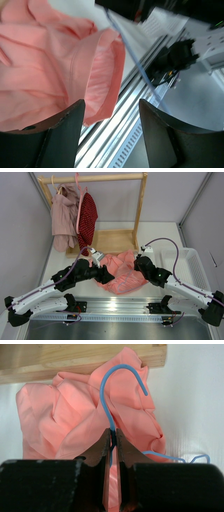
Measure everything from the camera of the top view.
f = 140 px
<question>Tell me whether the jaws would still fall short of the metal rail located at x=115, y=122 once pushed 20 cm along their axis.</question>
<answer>no</answer>
